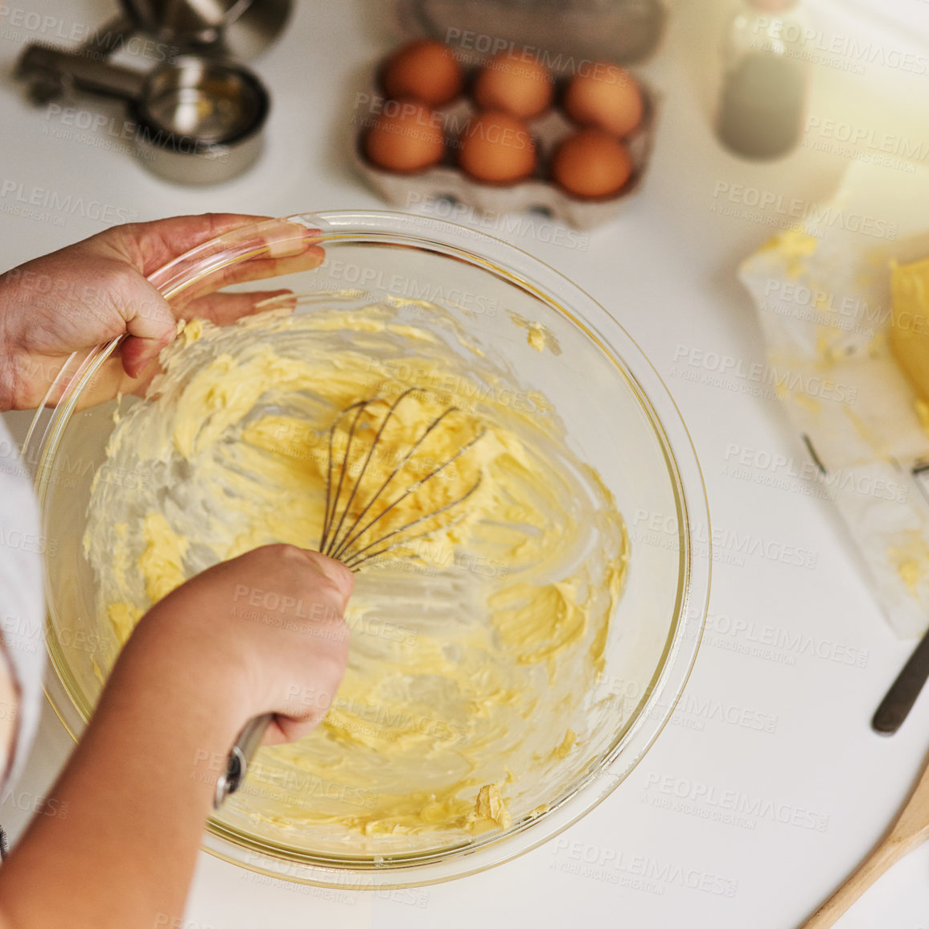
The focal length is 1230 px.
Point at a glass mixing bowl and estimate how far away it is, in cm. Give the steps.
Position in the image: (593, 429)
Edges: (36, 424), (704, 574)
Size in pixels = sqrt((704 - 36)**2 + (574 - 424)**2) = 685 px
Physical size ~ 29.0 cm
Depth = focal length * physical size / size in pixels = 1230 * 29.0 / 685 = 52.1 cm
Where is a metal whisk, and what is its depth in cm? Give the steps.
Position in the image: (379, 500)
Edges: (349, 567), (412, 388)
Size in pixels = sqrt((412 - 349)**2 + (567 - 388)**2) = 190 px
Physical size ~ 8.8 cm
Depth = focal length * physical size / size in pixels = 1230 * 8.8 / 190 = 57.0 cm
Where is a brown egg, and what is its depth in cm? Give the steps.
Position in the image: (590, 165)
Edges: (551, 165), (632, 165)
Size in pixels = 632 - 551 = 81 px
Physical size ~ 3.9 cm
Depth = focal length * physical size / size in pixels = 1230 * 3.9 / 81 = 59.2 cm
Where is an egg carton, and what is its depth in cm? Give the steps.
Position in the image: (503, 194)
Edges: (355, 158), (644, 171)
Size in pixels = sqrt((644 - 355)**2 + (171 - 158)**2) = 289 px
Physical size ~ 14.4 cm
Depth = focal length * physical size / size in pixels = 1230 * 14.4 / 289 = 61.3 cm
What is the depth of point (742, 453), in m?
0.591
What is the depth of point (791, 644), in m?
0.564
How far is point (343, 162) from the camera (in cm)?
64.6
